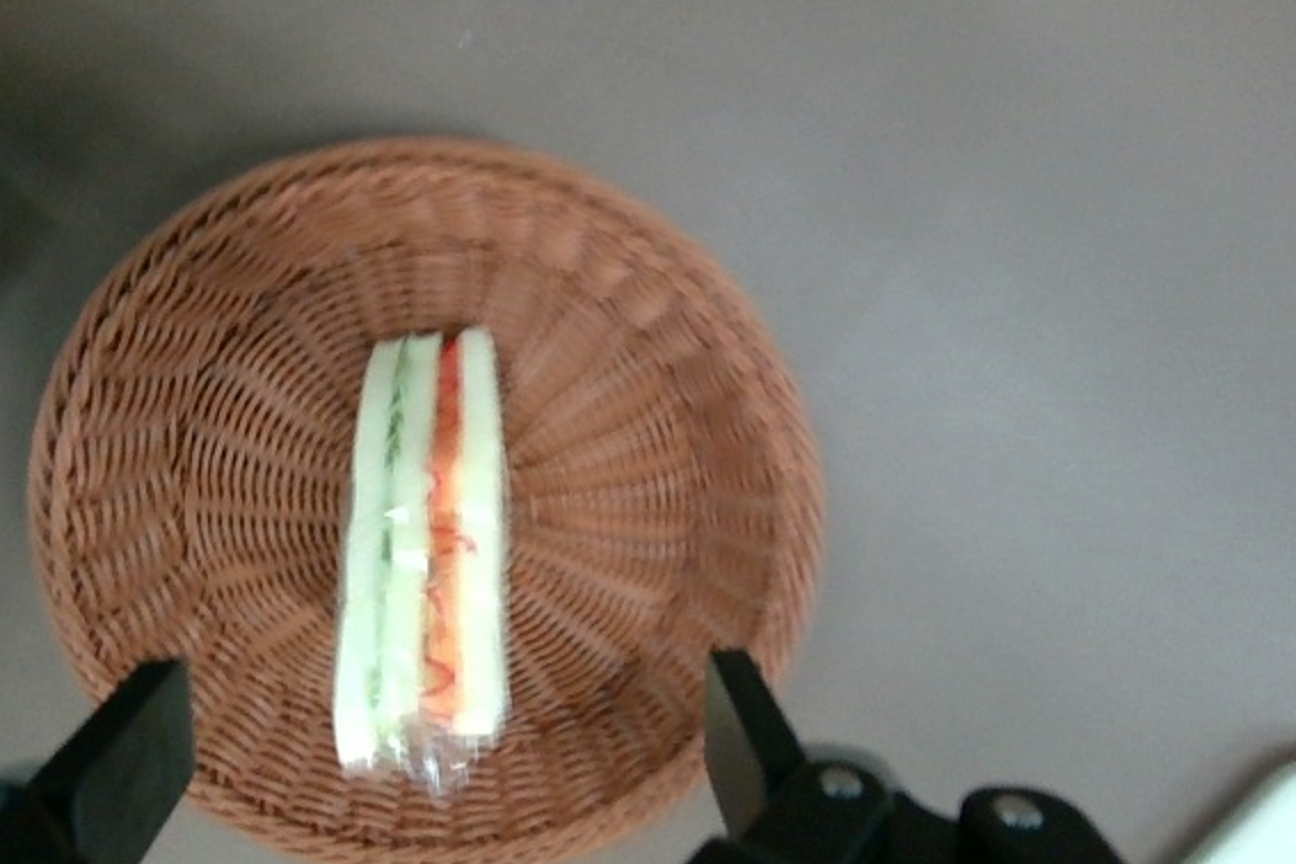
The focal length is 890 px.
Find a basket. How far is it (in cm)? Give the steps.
Position in the image: (680, 382)
Edges: (157, 230), (696, 780)
Apparent size = √((696 - 157)² + (780 - 230)²) = 770 px
Physical size ≈ 29.0 cm
Depth = focal length × physical size / apparent size = 890 × 29.0 / 770 = 33.5 cm
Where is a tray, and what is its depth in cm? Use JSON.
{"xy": [1256, 844], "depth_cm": 41.7}
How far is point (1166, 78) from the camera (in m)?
0.354
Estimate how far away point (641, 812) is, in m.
0.354
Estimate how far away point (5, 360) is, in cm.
36.4
